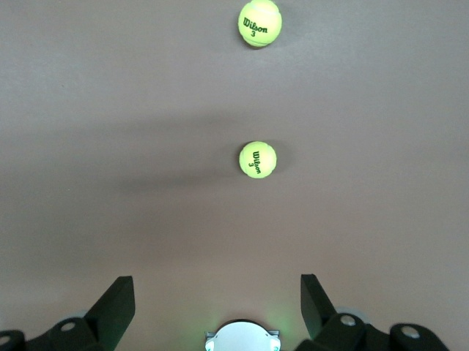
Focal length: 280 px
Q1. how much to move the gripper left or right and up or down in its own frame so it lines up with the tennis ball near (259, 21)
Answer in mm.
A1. right 50 mm, then up 266 mm

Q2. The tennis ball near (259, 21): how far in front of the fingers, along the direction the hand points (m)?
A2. 0.302 m

